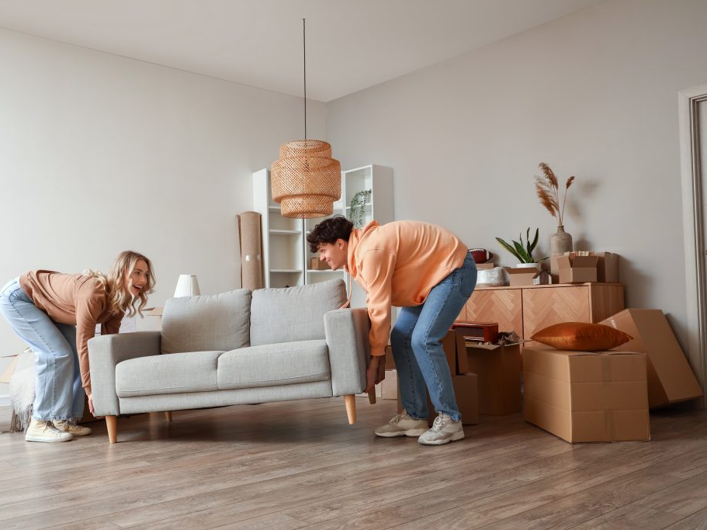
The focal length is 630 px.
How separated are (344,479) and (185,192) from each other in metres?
4.14

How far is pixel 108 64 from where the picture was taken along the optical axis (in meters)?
5.38

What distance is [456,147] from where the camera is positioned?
5465 millimetres

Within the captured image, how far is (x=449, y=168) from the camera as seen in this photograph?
217 inches

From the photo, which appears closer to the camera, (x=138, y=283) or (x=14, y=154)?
(x=138, y=283)

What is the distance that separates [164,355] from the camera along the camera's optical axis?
10.2 ft

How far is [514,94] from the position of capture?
5.05m

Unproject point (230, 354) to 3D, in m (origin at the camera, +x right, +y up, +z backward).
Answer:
(-0.58, -0.42, -2.92)

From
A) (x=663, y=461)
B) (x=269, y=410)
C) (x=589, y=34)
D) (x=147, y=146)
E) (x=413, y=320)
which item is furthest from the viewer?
(x=147, y=146)

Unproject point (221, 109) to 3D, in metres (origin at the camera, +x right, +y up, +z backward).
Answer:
(-1.29, 1.51, -6.09)

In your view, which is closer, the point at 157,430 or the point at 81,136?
the point at 157,430

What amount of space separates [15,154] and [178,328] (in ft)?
8.04

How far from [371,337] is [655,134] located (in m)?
2.62

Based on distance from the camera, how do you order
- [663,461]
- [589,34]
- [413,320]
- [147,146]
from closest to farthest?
[663,461], [413,320], [589,34], [147,146]

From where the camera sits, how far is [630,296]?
13.9ft

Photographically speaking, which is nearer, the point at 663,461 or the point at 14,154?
the point at 663,461

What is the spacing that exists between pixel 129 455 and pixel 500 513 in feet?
5.52

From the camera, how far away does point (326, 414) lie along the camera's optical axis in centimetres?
361

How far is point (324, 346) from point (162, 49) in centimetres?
367

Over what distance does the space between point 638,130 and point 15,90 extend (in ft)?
15.1

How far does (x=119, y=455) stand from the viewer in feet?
8.96

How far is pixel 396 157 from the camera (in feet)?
19.8

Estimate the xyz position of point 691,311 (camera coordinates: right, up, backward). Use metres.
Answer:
(2.09, -0.29, -3.89)
